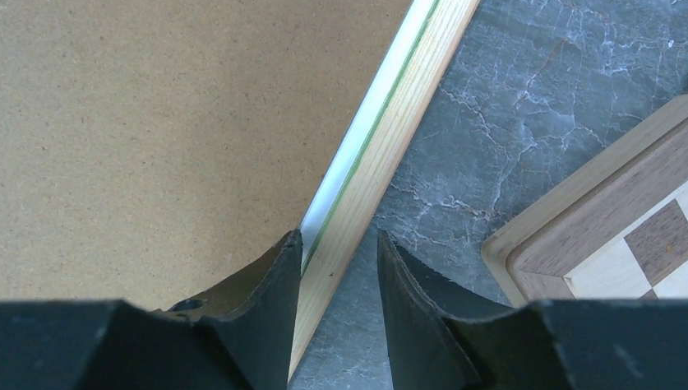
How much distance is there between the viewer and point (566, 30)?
171mm

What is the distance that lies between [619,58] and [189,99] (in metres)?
0.206

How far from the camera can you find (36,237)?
144mm

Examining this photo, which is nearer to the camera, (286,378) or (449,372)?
(449,372)

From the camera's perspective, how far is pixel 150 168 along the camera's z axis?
0.488 feet

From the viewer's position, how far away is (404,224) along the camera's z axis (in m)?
0.169

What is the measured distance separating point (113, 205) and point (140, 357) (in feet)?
0.443

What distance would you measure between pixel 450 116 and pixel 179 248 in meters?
0.136

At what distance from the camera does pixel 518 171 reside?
175 mm

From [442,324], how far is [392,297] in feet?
0.156

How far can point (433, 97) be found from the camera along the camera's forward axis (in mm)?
164

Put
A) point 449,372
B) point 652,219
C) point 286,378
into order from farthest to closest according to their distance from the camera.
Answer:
point 652,219 → point 286,378 → point 449,372

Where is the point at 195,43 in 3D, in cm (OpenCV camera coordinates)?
(-6.2, -6.3, 14.6)

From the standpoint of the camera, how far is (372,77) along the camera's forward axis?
0.158 m

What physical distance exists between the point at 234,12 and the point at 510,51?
0.416 feet

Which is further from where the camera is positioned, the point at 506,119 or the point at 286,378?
the point at 506,119

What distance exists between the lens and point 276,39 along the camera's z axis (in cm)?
15.1

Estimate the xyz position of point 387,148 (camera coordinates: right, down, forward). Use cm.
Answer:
(1.8, -2.0, 15.0)

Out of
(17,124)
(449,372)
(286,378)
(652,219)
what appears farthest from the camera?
(652,219)

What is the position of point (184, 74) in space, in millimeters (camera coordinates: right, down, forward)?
(-67, -50, 147)

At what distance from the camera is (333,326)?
169 millimetres

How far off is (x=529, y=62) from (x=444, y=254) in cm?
10.1

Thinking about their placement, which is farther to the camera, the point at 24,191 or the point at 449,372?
the point at 24,191
